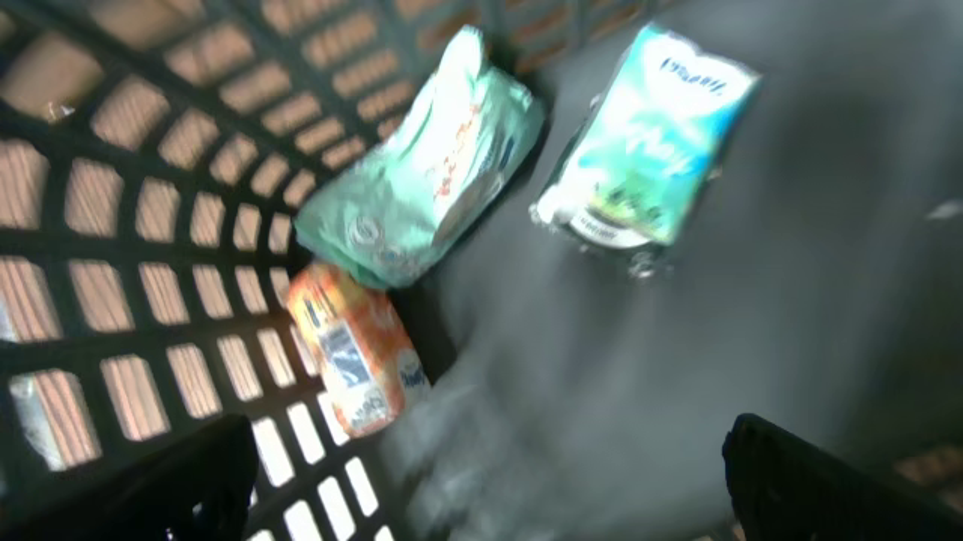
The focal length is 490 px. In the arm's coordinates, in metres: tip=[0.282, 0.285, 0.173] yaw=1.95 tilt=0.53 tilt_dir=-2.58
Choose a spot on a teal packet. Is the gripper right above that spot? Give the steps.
Teal packet: at (385, 218)
Spot straight below the gripper: (515, 357)
Gap right in the picture ~ -0.052 m
Gap up in the picture ~ 0.063 m
Picture right, in the arm's axes = (cos(yaw), sin(yaw)) = (cos(1.95), sin(1.95)) = (-0.370, 0.929)
Picture up, in the arm's axes = (-sin(yaw), cos(yaw)) = (-0.929, -0.370)
Move = gap right * picture right + gap up * picture up = -0.052 * (-0.370, 0.929) + 0.063 * (-0.929, -0.370) = (-0.039, -0.072) m
Target = tip + move = (0.282, 0.285) + (-0.039, -0.072) = (0.243, 0.213) m
Distance to move = sqrt((-0.039)**2 + (-0.072)**2) = 0.082 m
Lined up (within 0.02 m)? 0.082 >= 0.02, so no
